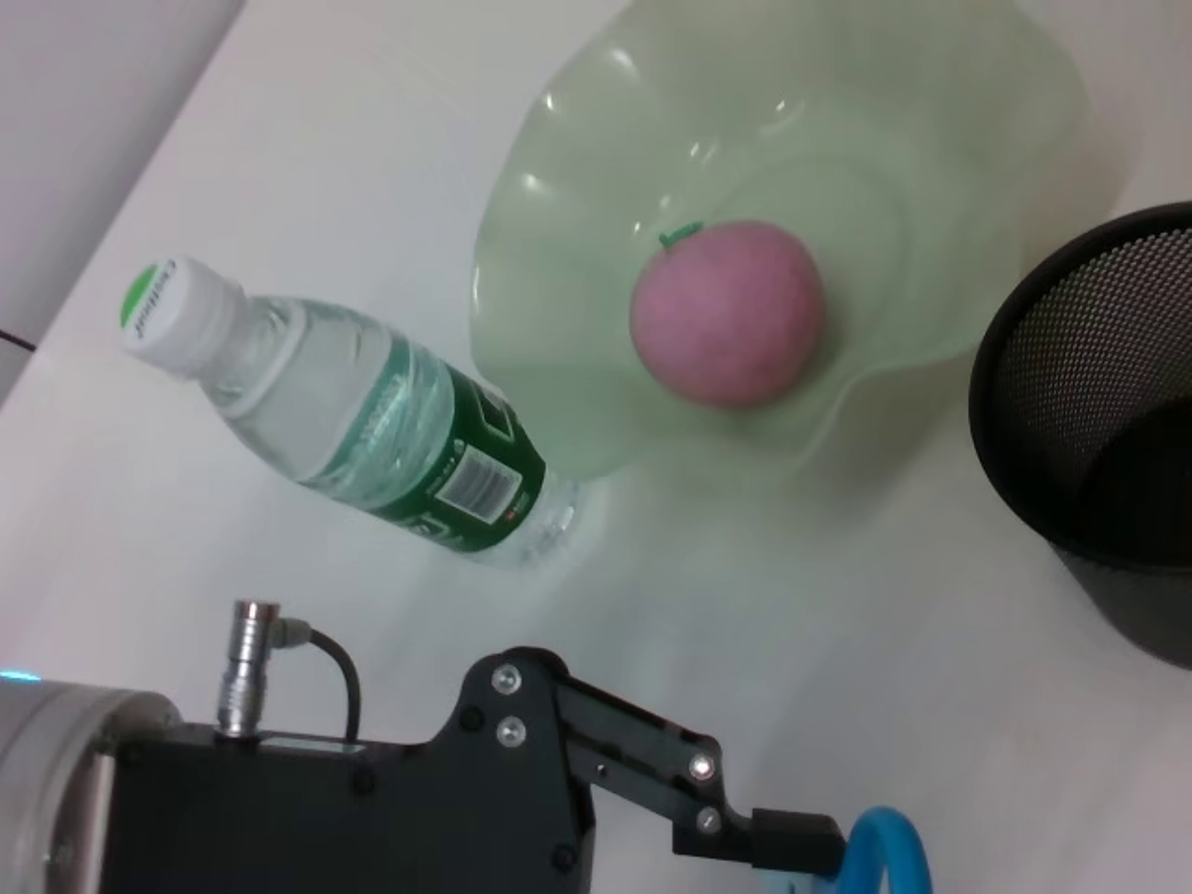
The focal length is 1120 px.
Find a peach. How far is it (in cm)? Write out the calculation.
Position in the image: (727, 310)
Edge pixels: (630, 313), (826, 313)
Size in the image = 826 - 630 = 196 px
Physical size ~ 6.5 cm
Distance from the camera = focal length * physical size / size in the image = 1120 * 6.5 / 196 = 37.1 cm
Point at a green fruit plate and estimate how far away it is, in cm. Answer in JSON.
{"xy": [894, 112], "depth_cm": 40.8}
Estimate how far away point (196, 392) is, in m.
0.600
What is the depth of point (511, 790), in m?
0.197
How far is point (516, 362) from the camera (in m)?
0.414
